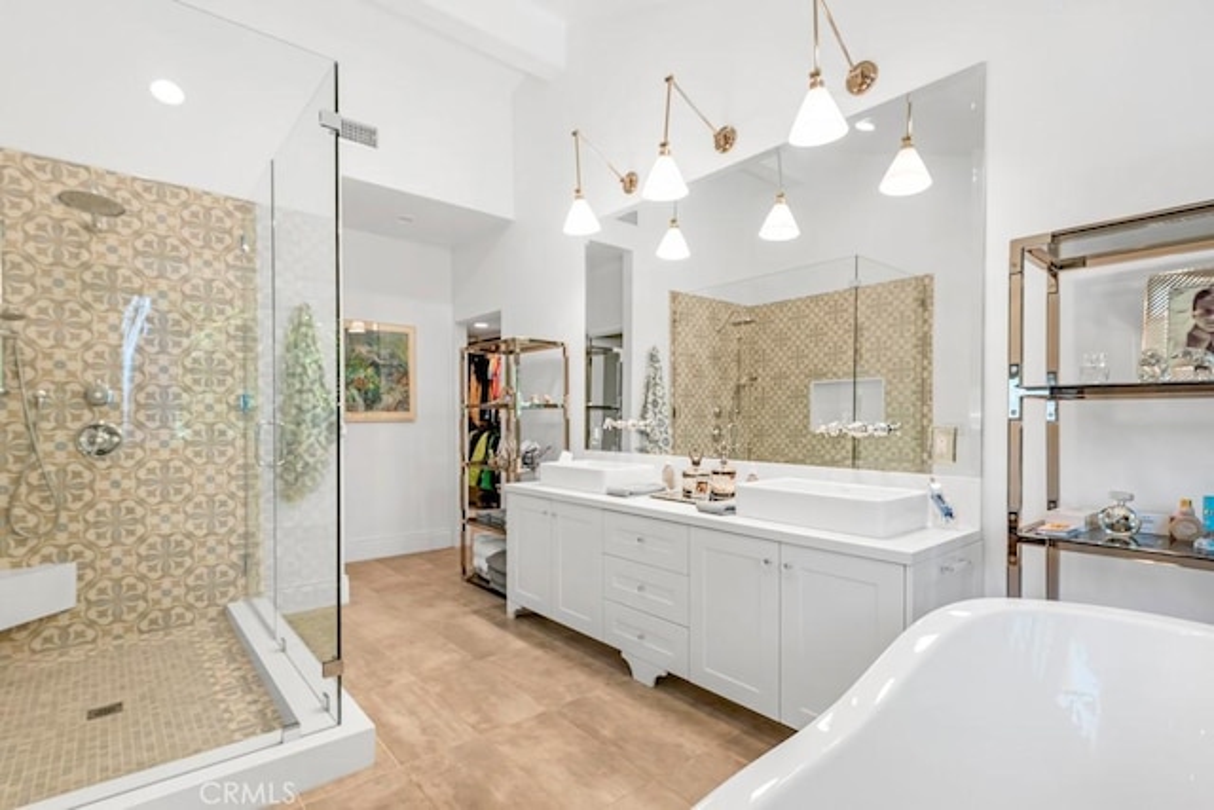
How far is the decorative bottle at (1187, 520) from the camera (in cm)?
160.7
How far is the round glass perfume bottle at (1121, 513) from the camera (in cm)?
166.7
